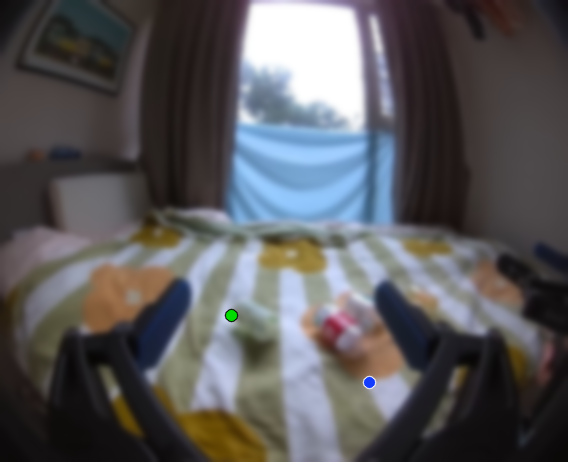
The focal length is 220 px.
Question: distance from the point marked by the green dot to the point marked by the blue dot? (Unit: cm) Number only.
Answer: 31.7

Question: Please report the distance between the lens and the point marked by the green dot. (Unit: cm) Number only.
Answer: 45.0

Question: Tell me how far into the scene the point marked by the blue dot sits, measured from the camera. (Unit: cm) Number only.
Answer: 28.9

